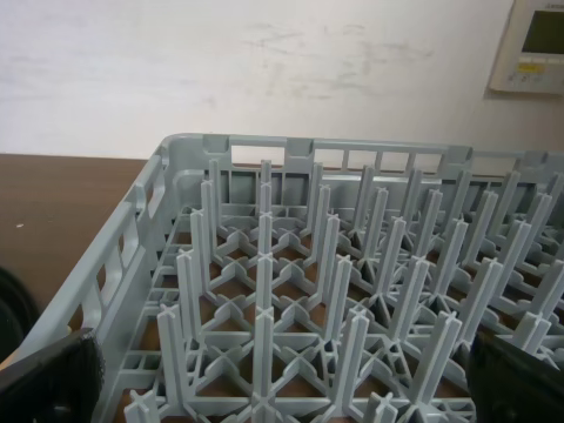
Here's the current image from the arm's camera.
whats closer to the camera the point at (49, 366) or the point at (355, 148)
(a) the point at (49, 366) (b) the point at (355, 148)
a
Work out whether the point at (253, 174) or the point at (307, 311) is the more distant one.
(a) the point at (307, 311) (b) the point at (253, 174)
b
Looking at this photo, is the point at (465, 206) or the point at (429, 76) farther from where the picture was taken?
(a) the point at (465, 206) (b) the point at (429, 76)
b
